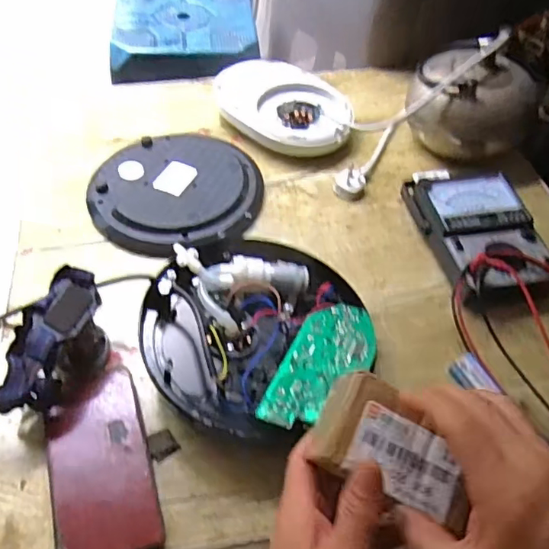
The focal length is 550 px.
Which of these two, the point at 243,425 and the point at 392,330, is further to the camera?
the point at 392,330

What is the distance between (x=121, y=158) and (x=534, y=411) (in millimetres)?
558

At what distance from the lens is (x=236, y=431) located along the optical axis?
1.513 feet

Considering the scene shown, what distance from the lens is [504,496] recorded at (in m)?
0.285

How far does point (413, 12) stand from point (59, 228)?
2.118 feet

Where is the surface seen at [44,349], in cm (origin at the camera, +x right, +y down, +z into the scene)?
(-18.9, 6.2, 45.1)

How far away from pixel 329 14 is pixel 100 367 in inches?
35.83

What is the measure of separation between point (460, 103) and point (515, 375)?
13.65 inches

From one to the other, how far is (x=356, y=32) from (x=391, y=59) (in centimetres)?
25.4

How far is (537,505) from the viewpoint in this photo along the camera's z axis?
0.282 meters

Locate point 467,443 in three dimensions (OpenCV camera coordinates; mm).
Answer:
(107, 94, 303)

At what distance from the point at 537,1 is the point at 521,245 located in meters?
0.456

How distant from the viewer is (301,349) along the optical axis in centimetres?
50.9

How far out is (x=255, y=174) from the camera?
69.7 centimetres

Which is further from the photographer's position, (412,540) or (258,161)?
(258,161)

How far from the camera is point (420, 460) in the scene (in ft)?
1.165

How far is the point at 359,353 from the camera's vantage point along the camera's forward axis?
1.628ft

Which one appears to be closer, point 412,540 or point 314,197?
point 412,540

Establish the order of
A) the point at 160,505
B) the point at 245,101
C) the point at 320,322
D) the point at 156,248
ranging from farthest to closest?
the point at 245,101 > the point at 156,248 > the point at 320,322 > the point at 160,505

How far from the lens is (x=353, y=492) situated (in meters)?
0.322

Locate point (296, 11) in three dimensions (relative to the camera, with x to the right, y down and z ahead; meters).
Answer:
(0.047, -0.543, 1.132)

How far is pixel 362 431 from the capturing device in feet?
1.148

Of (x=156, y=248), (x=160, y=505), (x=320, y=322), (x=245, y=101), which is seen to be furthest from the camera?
(x=245, y=101)
